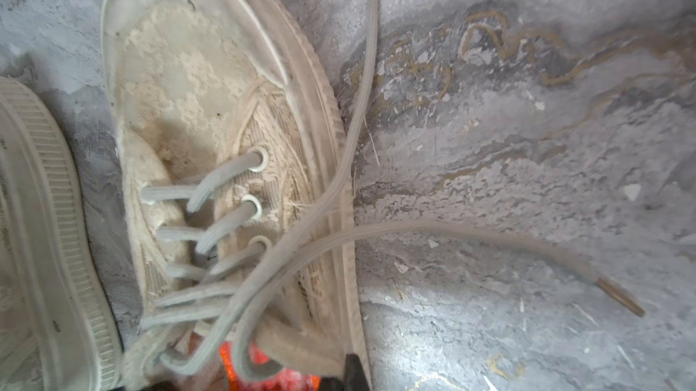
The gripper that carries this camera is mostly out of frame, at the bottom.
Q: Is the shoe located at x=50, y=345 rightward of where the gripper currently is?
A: No.
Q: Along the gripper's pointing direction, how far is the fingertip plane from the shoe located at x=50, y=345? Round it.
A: 6cm.
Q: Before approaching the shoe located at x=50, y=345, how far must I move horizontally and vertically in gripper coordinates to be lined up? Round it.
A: Left: 21cm / down: 7cm.
